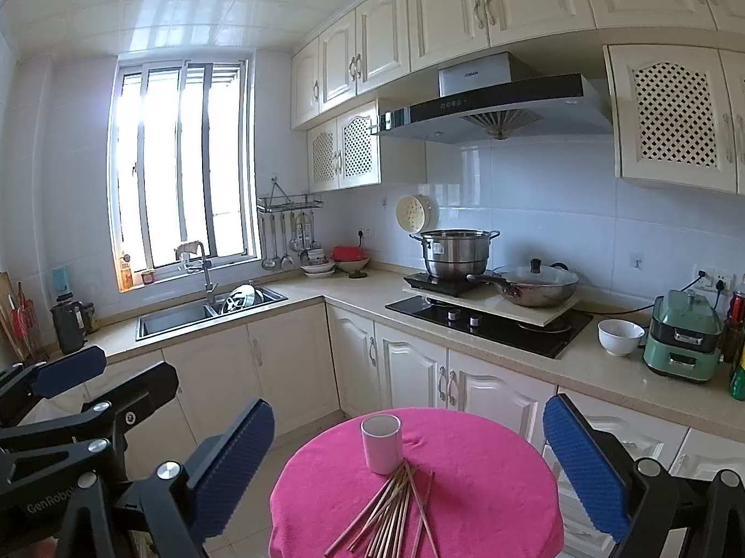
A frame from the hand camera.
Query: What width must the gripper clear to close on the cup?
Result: around 0.077 meters
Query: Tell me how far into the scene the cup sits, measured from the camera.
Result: around 0.611 meters
